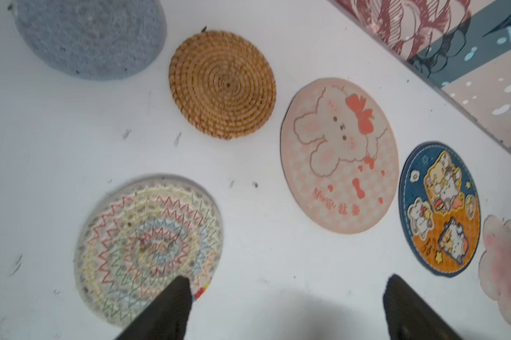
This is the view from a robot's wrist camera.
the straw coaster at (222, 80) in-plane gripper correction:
6.4cm left / 3.1cm up
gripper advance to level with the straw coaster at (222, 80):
18.9cm
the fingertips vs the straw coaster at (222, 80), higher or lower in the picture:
lower
